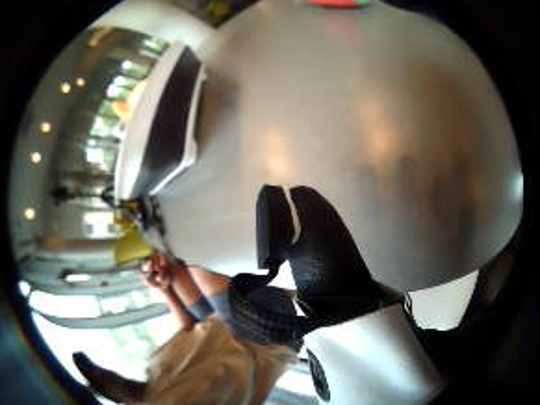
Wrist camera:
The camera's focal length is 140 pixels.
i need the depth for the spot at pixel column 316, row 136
~10.1 cm
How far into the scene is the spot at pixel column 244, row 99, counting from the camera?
~13.5 cm
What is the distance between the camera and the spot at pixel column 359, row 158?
~8.8 cm
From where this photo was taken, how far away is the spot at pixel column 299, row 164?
~10.9 cm
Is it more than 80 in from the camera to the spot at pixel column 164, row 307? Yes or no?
no
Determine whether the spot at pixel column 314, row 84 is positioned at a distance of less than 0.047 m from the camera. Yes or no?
no
